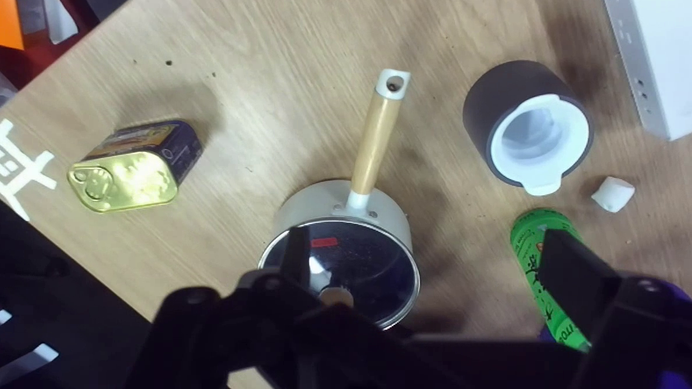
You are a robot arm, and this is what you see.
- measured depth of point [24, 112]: 46 cm
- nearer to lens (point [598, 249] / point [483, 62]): point [483, 62]
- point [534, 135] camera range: 40 cm
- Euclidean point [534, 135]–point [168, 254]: 46 cm
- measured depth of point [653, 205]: 48 cm
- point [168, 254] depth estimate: 56 cm
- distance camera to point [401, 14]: 39 cm
